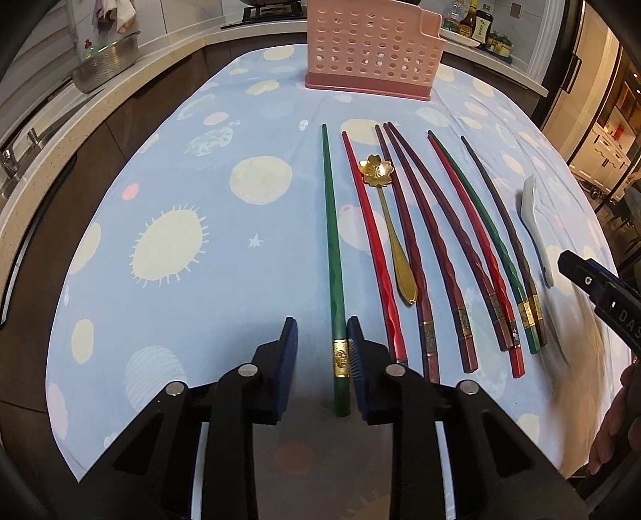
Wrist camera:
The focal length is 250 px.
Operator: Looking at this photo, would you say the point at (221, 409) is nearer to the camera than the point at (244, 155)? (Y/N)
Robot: Y
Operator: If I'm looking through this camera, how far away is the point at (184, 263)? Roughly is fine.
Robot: 14 centimetres
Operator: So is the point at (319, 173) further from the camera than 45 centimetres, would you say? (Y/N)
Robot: N
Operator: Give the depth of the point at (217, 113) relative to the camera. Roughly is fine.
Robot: 24 centimetres
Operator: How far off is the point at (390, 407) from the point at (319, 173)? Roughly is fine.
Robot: 17 centimetres
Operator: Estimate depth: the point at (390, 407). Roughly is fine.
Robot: 6 centimetres
